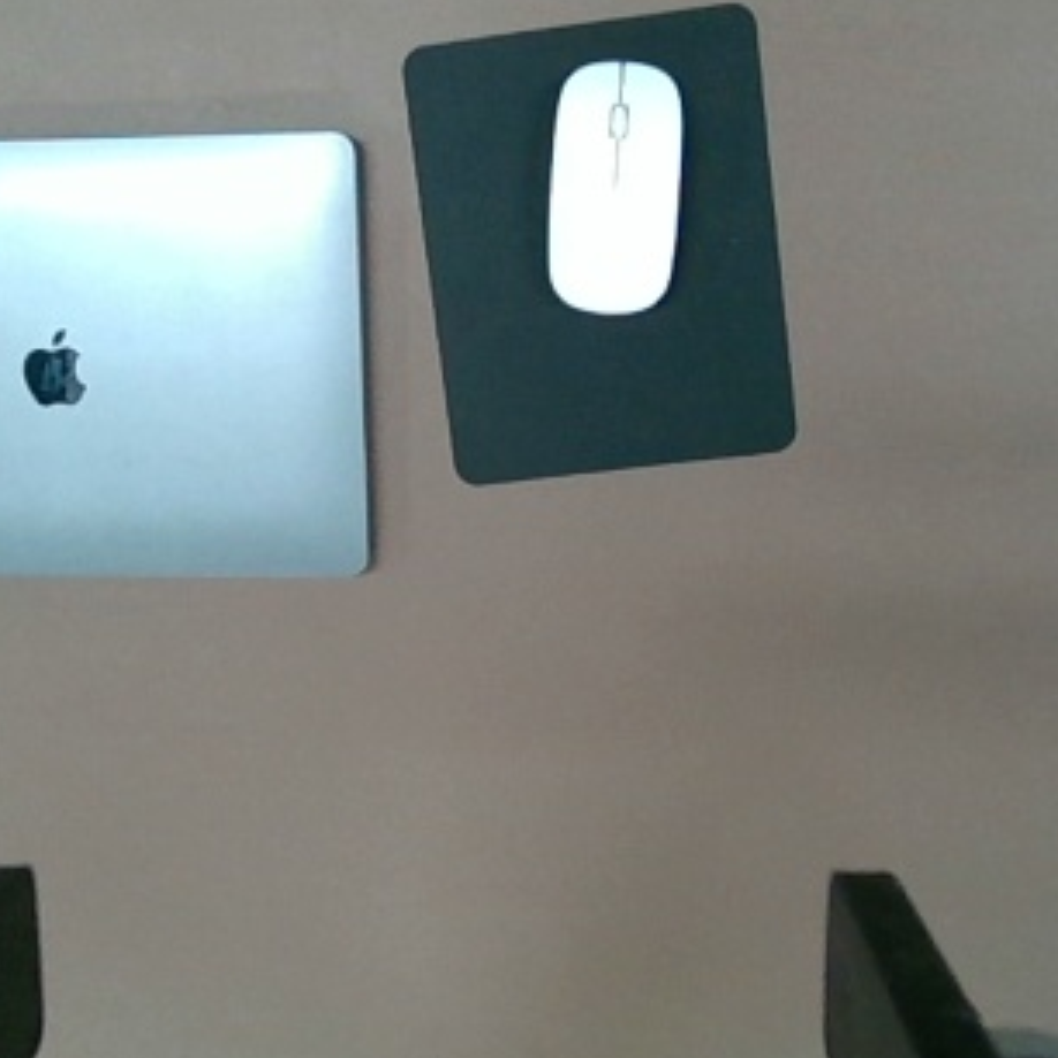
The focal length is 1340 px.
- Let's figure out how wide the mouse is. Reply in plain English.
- roughly 58 mm
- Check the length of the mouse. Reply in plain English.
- I'd put the mouse at 113 mm.
